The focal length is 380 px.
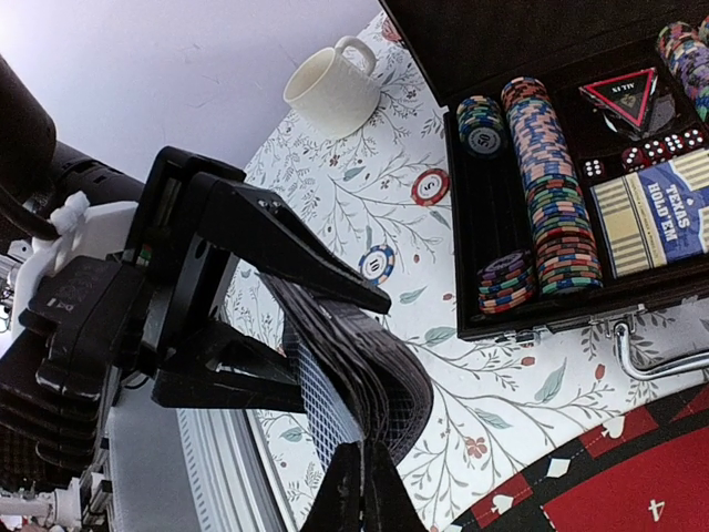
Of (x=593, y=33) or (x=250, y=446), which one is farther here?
(x=250, y=446)

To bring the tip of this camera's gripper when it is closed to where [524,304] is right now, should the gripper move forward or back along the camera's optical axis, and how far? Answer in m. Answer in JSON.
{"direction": "forward", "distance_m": 0.113}

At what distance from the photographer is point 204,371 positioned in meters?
0.139

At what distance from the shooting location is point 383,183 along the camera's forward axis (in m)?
0.384

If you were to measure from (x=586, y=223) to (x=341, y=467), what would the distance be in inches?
7.80

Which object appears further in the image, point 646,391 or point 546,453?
point 546,453

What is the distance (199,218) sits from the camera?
0.119 metres

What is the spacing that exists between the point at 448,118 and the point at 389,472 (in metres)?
0.305

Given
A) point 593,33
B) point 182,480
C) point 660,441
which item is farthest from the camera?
point 182,480

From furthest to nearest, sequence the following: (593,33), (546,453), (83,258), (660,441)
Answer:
(593,33), (546,453), (660,441), (83,258)

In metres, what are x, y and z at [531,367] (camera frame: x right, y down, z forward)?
(0.113, 0.067, 0.221)

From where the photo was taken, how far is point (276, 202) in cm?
16.3

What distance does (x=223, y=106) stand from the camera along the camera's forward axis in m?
0.630

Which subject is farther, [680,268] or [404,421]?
[680,268]

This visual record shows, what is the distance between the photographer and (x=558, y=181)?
20.9 cm

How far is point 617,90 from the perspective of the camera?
21.5 centimetres

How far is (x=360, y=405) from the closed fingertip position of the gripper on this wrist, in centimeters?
1.5

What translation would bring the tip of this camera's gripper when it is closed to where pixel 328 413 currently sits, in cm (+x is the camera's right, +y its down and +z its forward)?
(-1.0, -0.6, 1.8)

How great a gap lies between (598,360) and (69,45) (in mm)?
799

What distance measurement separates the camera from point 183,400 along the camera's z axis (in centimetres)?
13.2

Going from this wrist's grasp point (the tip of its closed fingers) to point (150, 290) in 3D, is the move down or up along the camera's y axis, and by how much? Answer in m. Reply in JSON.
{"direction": "up", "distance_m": 0.045}

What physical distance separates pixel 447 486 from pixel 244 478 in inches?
9.40

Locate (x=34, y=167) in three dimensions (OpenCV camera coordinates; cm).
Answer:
(-13.2, -3.9, 11.3)

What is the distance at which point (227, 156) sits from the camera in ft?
2.273

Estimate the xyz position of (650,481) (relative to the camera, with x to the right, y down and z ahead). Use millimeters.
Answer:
(164, 121, 140)

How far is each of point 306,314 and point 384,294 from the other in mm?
41

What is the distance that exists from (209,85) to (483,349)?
624mm
